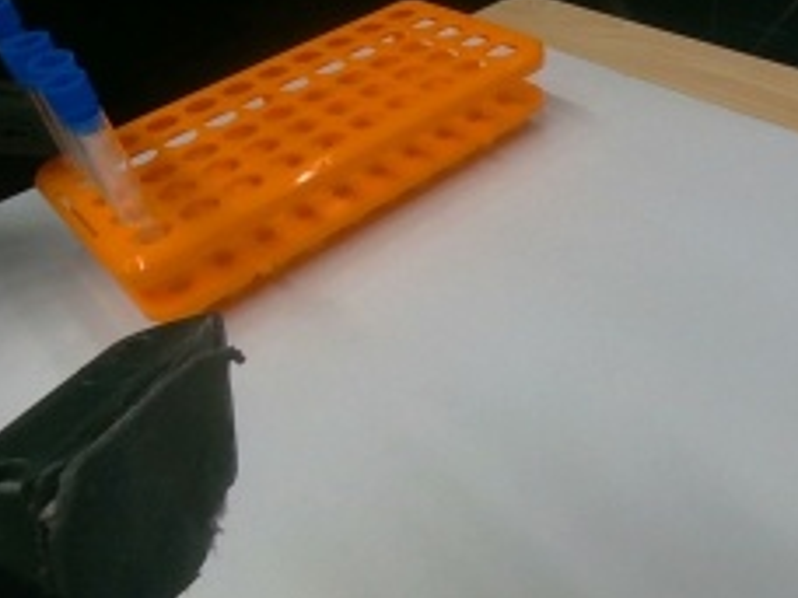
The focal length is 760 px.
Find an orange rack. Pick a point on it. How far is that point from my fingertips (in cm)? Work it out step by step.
Where the fingertips would meet: at (548, 354), depth: about 11.2 cm
Orange rack: at (295, 145), depth: about 35.8 cm
Ahead = object depth - fingertip depth = 35.8 - 11.2 = 24.6 cm
Right of the fingertips: about -10.0 cm
Down from the fingertips: about -8.4 cm
Straight-line distance = sqrt(ahead^2 + right^2 + down^2) = sqrt(24.6^2 + (-10.0)^2 + (-8.4)^2) = 27.9 cm
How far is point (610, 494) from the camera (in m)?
0.254
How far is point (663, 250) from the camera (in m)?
0.342
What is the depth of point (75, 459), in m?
0.062
